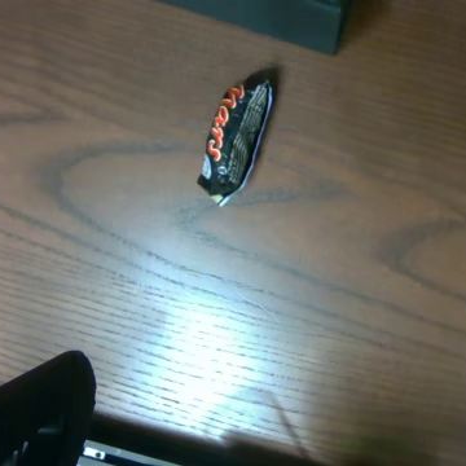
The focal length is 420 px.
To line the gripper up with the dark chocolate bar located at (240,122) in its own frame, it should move 3.4 centimetres left and 2.7 centimetres up.
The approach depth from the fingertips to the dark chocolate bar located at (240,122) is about 18.0 centimetres.
